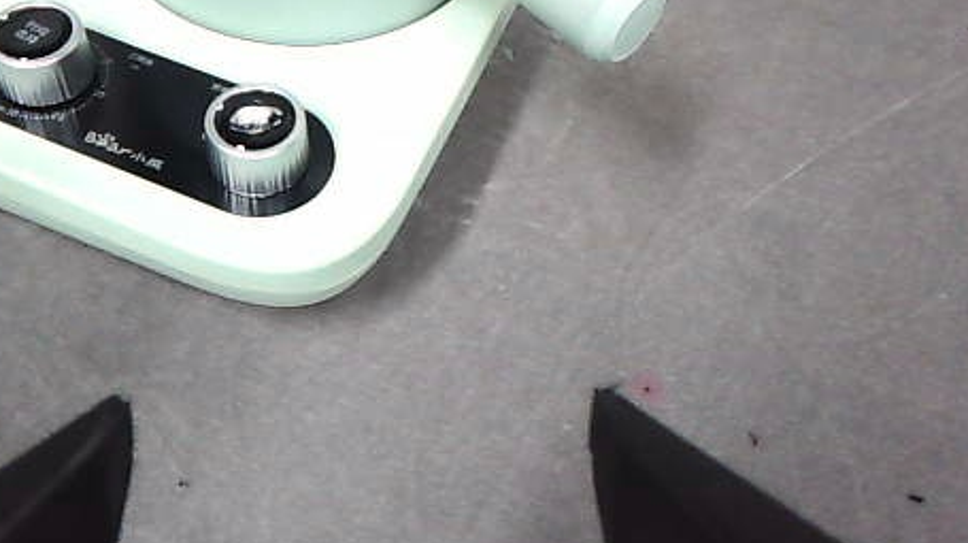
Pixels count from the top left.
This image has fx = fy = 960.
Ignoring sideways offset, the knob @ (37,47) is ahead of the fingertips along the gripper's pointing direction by 214 millimeters.
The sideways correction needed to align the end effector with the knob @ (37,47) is 108 millimeters to the left.
